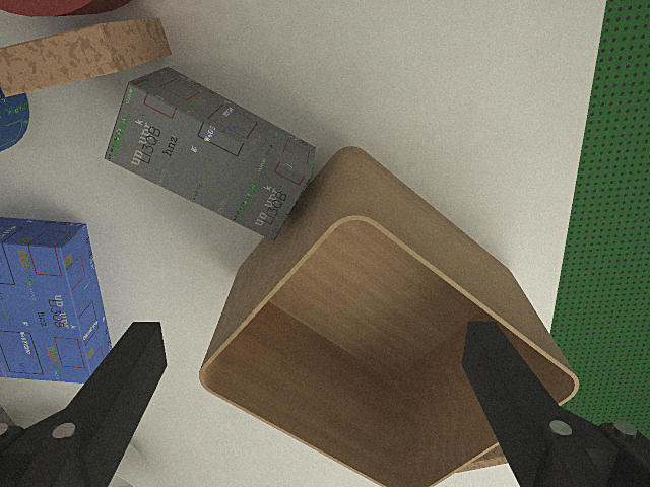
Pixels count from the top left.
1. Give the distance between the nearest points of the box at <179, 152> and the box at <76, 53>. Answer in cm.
0.6
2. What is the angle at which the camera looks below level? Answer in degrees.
61
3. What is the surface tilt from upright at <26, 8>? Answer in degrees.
90
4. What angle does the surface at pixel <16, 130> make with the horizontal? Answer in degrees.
90
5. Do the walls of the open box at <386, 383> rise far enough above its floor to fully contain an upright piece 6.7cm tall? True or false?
true
